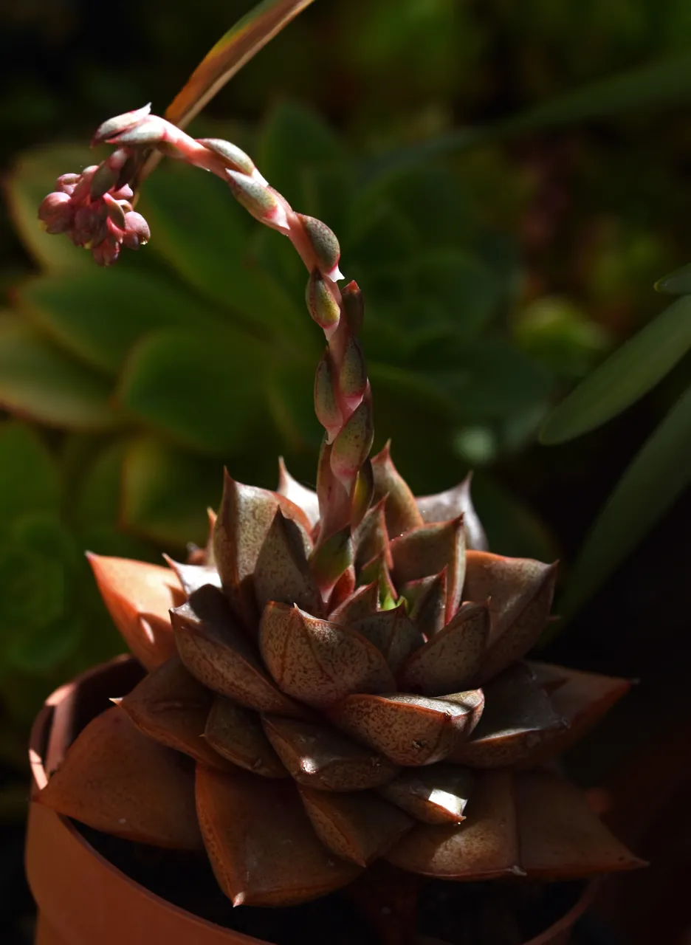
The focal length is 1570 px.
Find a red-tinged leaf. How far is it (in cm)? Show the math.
Position in the image: (263, 841)
Edge pixels: (196, 779), (325, 894)
Size in the image = sqrt((325 - 196)**2 + (894 - 779)**2) = 173 px
Physical size ~ 2.5 cm
Distance = focal length * physical size / size in the image = 1570 * 2.5 / 173 = 22.7 cm
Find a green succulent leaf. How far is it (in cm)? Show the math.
Position in the image: (107, 311)
Edge pixels: (20, 306), (212, 319)
Size in the image = sqrt((212 - 20)**2 + (319 - 306)**2) = 192 px
Physical size ~ 4.3 cm
Distance = focal length * physical size / size in the image = 1570 * 4.3 / 192 = 35.2 cm
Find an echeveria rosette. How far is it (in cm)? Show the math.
Position in the image: (334, 654)
Edge pixels: (164, 121), (407, 870)
Size in the image = sqrt((407 - 164)**2 + (870 - 121)**2) = 787 px
Physical size ~ 11.6 cm
Distance = focal length * physical size / size in the image = 1570 * 11.6 / 787 = 23.1 cm
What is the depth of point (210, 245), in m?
0.359
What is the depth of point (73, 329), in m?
0.347
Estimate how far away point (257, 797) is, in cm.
23.1
